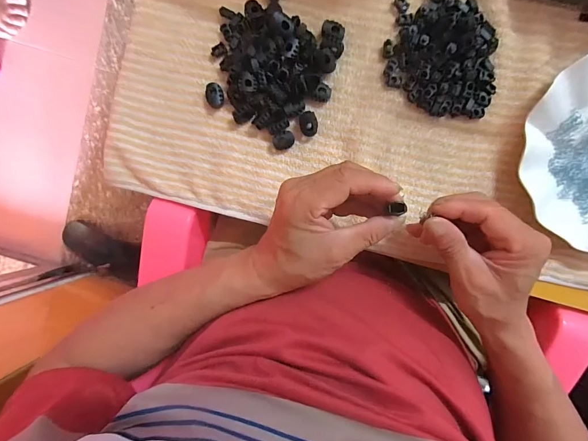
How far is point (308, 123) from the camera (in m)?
0.310
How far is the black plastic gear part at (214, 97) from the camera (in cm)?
31.3
